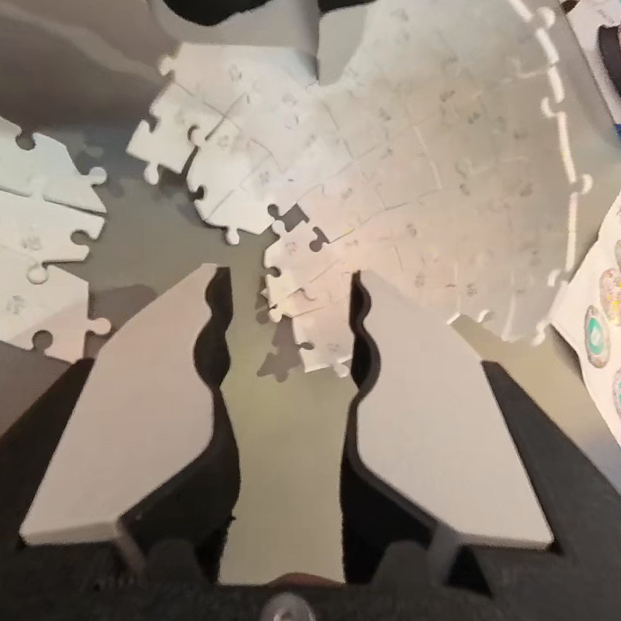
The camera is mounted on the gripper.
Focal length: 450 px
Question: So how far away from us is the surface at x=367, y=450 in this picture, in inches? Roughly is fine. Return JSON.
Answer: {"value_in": 3}

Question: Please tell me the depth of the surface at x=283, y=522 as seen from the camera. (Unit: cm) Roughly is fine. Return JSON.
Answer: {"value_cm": 17}

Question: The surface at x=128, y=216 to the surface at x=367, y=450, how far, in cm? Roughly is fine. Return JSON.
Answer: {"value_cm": 12}

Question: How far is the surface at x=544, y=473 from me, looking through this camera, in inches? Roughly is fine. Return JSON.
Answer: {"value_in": 3}

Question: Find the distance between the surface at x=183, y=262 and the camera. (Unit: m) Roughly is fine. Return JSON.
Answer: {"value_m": 0.17}

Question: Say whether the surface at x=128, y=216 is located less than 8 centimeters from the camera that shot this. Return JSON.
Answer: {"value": false}

